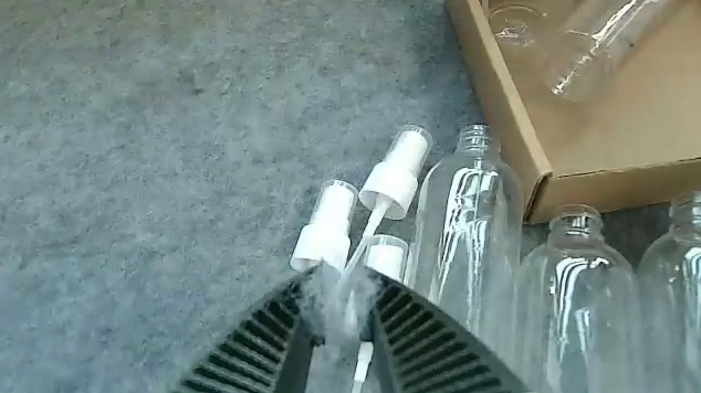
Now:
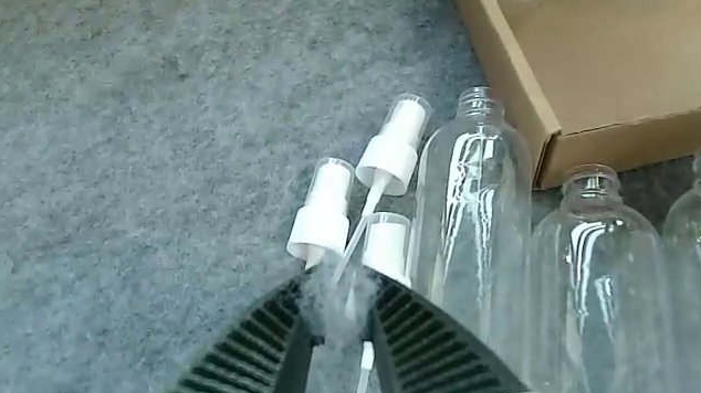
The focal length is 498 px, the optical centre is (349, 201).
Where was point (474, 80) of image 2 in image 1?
[474, 116]
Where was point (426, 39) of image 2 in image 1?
[430, 74]
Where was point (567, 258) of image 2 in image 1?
[551, 289]
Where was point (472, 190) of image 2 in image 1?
[468, 220]
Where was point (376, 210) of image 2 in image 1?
[376, 232]
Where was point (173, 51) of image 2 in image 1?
[189, 66]
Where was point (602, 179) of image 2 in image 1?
[586, 219]
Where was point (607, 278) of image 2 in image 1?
[586, 310]
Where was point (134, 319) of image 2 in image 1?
[137, 320]
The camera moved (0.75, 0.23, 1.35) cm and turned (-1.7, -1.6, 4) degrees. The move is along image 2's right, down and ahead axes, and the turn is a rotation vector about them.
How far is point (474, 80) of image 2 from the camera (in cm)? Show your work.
Match in image 1: (474, 116)
Lens distortion: small
Corrected for the turn = (474, 116) rotated by (1.7, 1.6, -4) degrees = (483, 91)
Parallax in y = 91 - 80 = 11 px
Pixels from centre = 91 - 201 = -110 px
Depth = (focal length · move down - pixels from centre · move ahead) / parallax = (498 · 0.23 - (-110) · 1.35) / 11 = (114.54 - (-148.5)) / 11 = 263.04 / 11 = 23.9 cm
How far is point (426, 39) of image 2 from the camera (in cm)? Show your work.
Match in image 1: (430, 74)
Lens distortion: small
Corrected for the turn = (430, 74) rotated by (1.7, 1.6, -4) degrees = (435, 52)
Parallax in y = 52 - 39 = 13 px
Pixels from centre = 52 - 201 = -149 px
Depth = (focal length · move down - pixels from centre · move ahead) / parallax = (498 · 0.23 - (-149) · 1.35) / 13 = (114.54 - (-201.15)) / 13 = 315.69 / 13 = 24.3 cm
